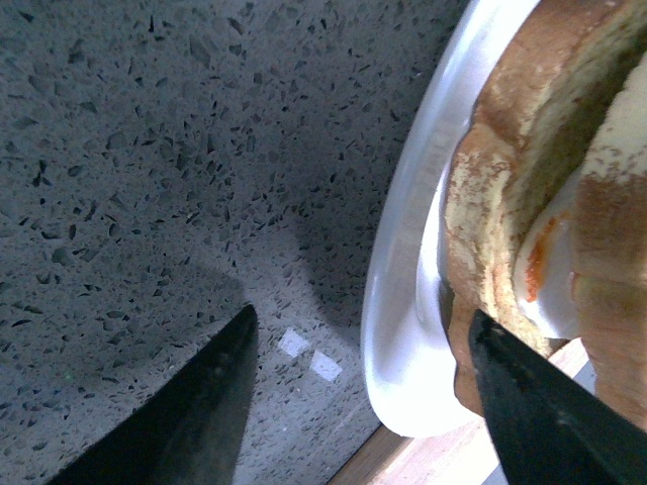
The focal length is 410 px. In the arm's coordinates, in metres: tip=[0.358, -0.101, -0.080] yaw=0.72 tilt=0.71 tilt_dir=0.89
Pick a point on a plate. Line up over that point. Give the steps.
Plate: pixel (407, 359)
Going straight down, the gripper lands at: (363, 321)
Gap right in the image ~ 0.019 m
Gap up in the image ~ -0.021 m
Image right, in the arm's axes = (cos(yaw), sin(yaw)) = (cos(0.72), sin(0.72)) = (0.752, 0.659)
Image up, in the arm's axes = (-sin(yaw), cos(yaw)) = (-0.659, 0.752)
Move = gap right * image right + gap up * image up = 0.019 * (0.752, 0.659) + (-0.021) * (-0.659, 0.752) = (0.028, -0.003) m
Goal = tip + move = (0.358, -0.101) + (0.028, -0.003) = (0.386, -0.104) m
Distance to move = sqrt(0.028**2 + (-0.003)**2) = 0.028 m
Already lined up (within 0.02 m)? 0.028 >= 0.02, so no
